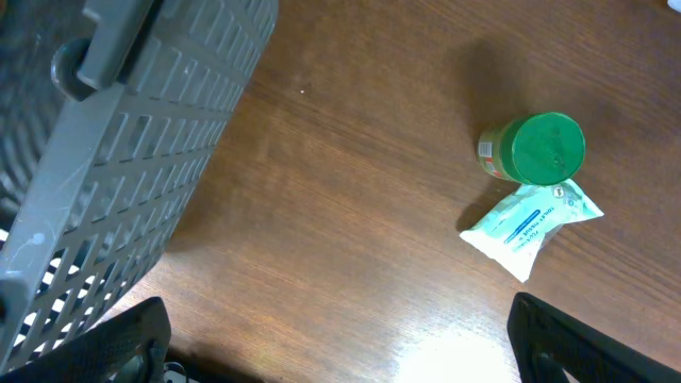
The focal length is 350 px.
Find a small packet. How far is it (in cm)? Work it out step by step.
Position in the image: (526, 218)
Edges: (492, 258), (577, 186)
Size in the image = sqrt((577 - 492)^2 + (258 - 186)^2) = 111 px
Real size: about 11.5 cm
Depth = focal length * real size / size in the image = 350 * 11.5 / 111 = 36.3 cm
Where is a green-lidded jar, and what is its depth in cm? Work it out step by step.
Position in the image: (533, 149)
Edges: (525, 117), (537, 184)
Size in the image = sqrt((537 - 525)^2 + (184 - 117)^2) = 68 px
Real size: about 6.1 cm
Depth = focal length * real size / size in the image = 350 * 6.1 / 68 = 31.4 cm
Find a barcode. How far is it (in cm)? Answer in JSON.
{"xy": [483, 145], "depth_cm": 36.7}
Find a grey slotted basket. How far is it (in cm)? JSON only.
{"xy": [133, 139], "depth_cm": 18.3}
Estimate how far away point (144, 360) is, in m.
0.084
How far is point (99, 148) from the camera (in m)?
0.150
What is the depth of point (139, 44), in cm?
14.5
